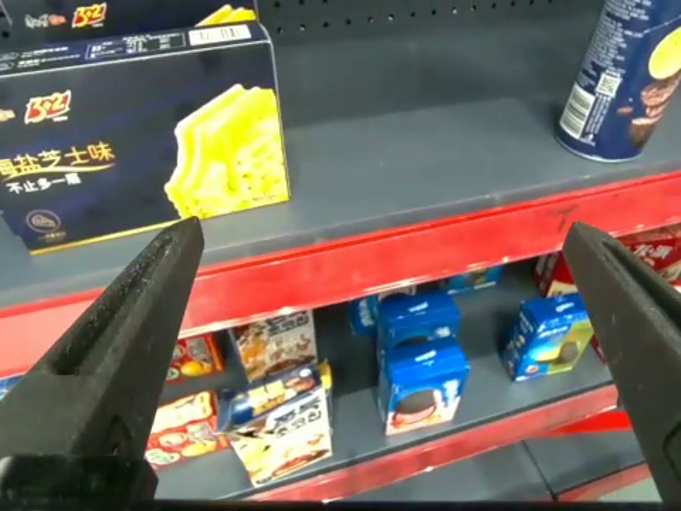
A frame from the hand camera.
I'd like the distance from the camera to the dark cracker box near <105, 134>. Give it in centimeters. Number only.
23.9
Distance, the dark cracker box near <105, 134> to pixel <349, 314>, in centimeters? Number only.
51.1
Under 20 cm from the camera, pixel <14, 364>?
no
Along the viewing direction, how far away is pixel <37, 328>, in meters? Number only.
0.246
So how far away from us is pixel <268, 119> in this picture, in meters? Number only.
0.263
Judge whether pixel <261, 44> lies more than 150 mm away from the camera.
yes
